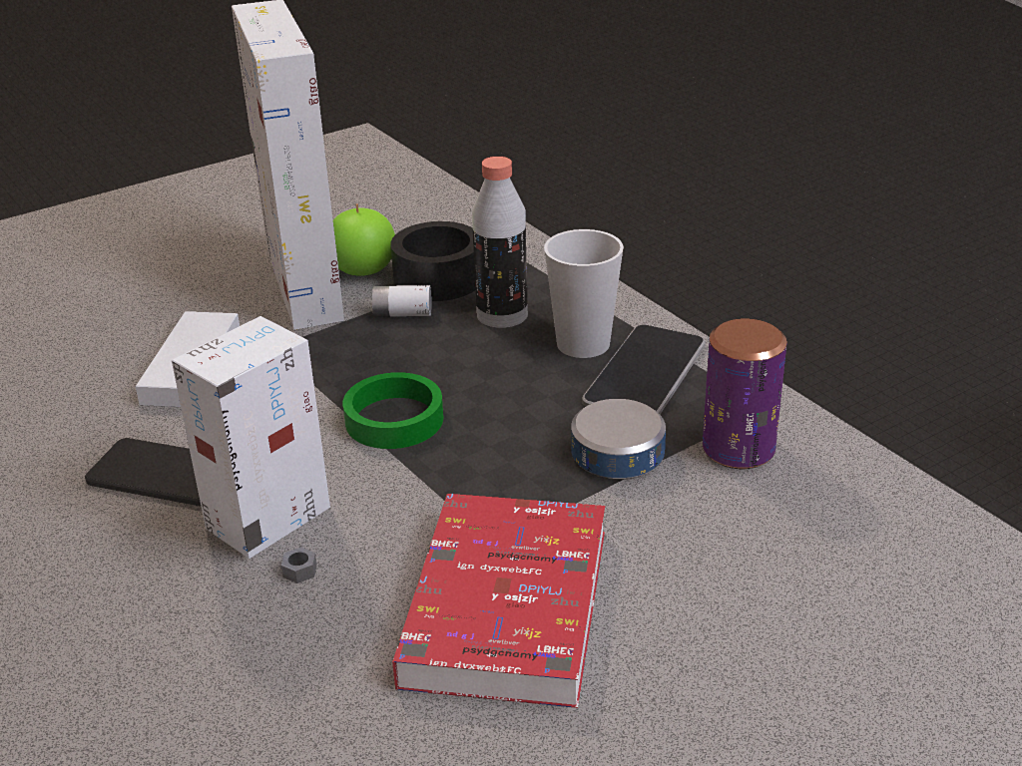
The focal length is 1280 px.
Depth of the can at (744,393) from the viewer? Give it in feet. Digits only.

3.6

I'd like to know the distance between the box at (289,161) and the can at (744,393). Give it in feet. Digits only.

1.7

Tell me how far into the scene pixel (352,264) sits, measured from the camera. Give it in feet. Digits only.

4.7

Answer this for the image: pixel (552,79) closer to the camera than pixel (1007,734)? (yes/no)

No.

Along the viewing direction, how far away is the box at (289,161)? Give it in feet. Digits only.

4.2

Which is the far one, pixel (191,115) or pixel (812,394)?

pixel (191,115)

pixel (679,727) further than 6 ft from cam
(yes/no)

No.

